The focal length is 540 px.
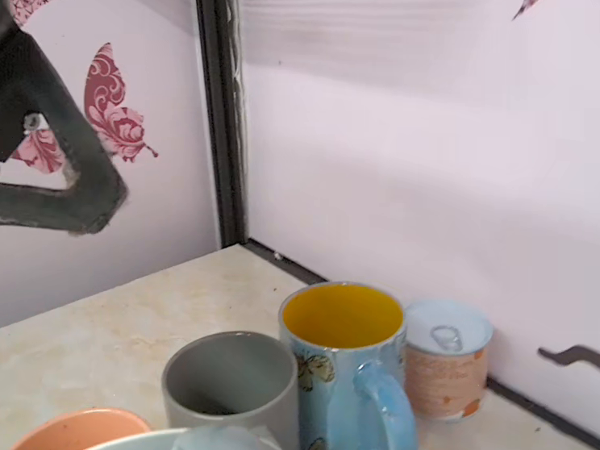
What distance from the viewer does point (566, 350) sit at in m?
0.46

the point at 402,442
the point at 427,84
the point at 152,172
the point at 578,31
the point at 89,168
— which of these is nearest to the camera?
the point at 89,168

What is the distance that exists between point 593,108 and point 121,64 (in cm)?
50.8

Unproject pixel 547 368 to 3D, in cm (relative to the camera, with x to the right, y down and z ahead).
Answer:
(20.6, 11.5, 47.2)

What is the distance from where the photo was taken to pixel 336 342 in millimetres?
394

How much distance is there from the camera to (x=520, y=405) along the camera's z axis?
46.3 centimetres

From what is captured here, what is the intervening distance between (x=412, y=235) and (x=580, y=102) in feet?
0.64

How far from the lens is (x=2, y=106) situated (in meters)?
0.16

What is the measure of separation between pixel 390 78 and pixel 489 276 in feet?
0.66

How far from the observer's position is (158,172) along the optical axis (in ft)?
2.38

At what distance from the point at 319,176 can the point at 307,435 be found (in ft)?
1.17

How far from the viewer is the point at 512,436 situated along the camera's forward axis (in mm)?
418

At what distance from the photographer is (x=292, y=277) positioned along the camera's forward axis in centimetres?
66.3

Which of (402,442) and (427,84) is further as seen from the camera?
(427,84)

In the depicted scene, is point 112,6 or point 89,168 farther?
point 112,6

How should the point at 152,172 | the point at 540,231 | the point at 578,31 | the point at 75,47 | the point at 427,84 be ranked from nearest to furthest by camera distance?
the point at 578,31, the point at 540,231, the point at 427,84, the point at 75,47, the point at 152,172

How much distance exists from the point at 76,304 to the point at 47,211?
1.724 ft

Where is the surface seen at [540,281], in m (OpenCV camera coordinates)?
(0.197, 0.046, 0.471)

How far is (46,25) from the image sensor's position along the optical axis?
1.974 ft

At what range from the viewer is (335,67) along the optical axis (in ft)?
1.97

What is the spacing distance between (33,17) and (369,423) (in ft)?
1.77

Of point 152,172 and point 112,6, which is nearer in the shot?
point 112,6

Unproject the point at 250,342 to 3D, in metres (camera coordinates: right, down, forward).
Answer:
(-0.034, 0.071, 0.341)
